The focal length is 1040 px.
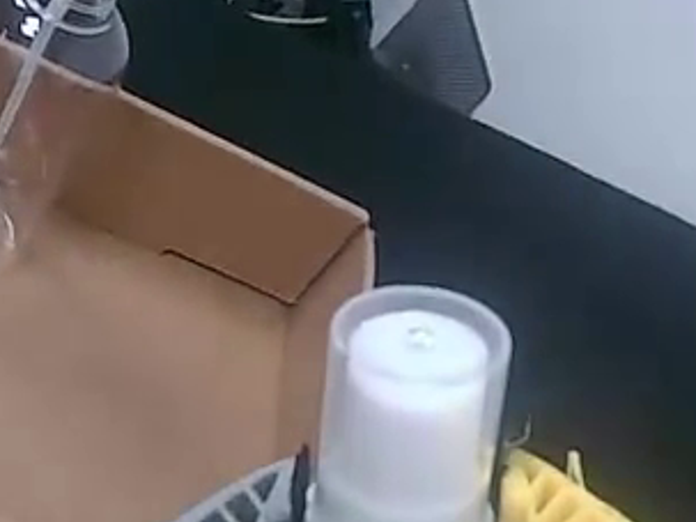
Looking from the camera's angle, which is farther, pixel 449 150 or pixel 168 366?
pixel 449 150

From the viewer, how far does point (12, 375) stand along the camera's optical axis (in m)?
0.31

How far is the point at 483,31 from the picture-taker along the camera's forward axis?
1235mm

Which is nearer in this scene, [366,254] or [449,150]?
[366,254]

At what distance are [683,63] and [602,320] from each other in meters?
0.53

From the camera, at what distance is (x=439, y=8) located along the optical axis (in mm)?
1326

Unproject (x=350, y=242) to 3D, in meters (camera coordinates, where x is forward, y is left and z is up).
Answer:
(0.361, -0.001, 0.006)

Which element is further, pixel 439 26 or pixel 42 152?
pixel 439 26

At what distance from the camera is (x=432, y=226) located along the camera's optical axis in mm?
468

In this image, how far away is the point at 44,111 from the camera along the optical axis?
11.10 inches

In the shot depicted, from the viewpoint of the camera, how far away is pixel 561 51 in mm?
1096

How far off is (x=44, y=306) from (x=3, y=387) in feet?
0.11

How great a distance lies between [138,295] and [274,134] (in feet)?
0.39

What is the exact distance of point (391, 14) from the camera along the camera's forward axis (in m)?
1.44

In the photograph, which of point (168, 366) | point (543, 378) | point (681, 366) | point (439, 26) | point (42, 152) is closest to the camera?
point (42, 152)

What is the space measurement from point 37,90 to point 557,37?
90.6 centimetres

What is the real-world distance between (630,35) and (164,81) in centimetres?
69.9

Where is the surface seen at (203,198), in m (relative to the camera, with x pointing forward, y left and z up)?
(0.347, 0.047, 0.020)

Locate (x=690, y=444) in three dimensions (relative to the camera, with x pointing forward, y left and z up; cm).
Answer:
(47.1, -15.9, -8.5)

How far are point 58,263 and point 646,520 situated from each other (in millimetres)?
251

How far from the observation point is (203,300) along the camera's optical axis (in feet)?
1.20

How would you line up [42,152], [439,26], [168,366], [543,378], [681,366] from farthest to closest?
[439,26] → [681,366] → [543,378] → [168,366] → [42,152]

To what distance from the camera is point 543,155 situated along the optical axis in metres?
0.56
